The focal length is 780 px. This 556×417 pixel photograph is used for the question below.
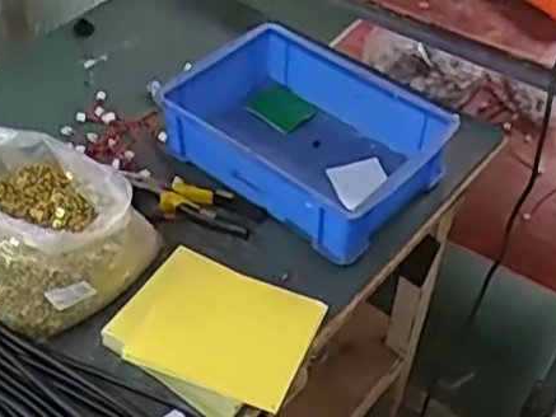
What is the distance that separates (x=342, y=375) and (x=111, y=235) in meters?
0.614

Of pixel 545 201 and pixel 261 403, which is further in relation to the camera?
pixel 545 201

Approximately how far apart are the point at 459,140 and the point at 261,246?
259 millimetres

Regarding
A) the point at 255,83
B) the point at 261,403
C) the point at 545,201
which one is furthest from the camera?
the point at 545,201

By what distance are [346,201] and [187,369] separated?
28.3cm

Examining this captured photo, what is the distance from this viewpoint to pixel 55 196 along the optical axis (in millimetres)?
765

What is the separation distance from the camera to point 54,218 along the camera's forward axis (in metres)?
0.758

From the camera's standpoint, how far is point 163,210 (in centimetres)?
86.5

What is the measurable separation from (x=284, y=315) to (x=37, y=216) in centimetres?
25.7

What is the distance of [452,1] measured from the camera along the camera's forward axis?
42.13 inches

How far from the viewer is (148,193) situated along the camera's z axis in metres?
0.886

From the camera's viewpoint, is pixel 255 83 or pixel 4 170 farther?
pixel 255 83

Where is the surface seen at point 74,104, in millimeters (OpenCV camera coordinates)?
(-260, -133, 1004)

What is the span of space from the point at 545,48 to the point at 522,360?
74.4 cm

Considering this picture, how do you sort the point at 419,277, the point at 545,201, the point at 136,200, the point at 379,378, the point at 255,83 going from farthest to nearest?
the point at 545,201, the point at 379,378, the point at 419,277, the point at 255,83, the point at 136,200

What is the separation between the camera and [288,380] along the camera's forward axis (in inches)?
27.72

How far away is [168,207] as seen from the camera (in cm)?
86.6

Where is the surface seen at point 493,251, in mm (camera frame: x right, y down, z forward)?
(373, 74, 1349)

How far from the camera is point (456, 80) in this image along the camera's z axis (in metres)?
1.567

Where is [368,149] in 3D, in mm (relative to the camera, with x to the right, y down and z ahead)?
(110, -72, 950)

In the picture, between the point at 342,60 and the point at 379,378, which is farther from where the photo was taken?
the point at 379,378

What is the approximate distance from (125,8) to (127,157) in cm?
29.4

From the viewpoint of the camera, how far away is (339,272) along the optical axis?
841 millimetres
